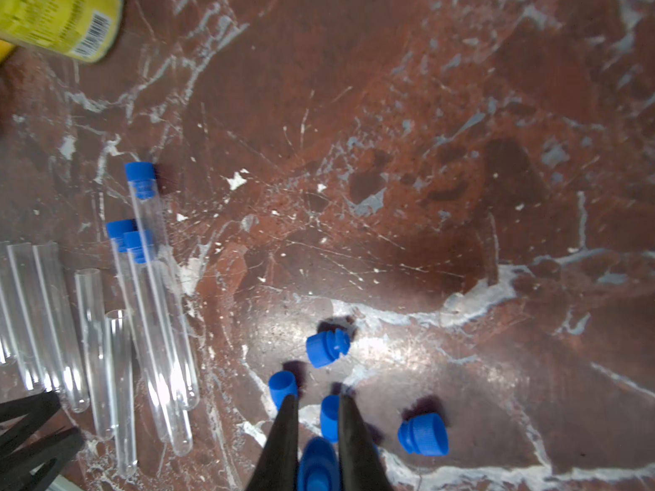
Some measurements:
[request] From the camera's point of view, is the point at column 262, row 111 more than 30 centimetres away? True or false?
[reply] false
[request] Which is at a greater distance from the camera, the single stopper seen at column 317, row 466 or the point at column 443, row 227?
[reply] That would be the point at column 443, row 227.
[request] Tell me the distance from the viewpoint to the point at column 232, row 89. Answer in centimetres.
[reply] That's 14.9 centimetres.
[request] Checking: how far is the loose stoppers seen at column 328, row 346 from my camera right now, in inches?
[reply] The camera is 5.6 inches from the loose stoppers seen at column 328, row 346.
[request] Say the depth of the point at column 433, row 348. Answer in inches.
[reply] 5.4 inches or so.
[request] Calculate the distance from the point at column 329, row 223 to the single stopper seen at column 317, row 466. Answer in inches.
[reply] About 3.7 inches, straight-line.
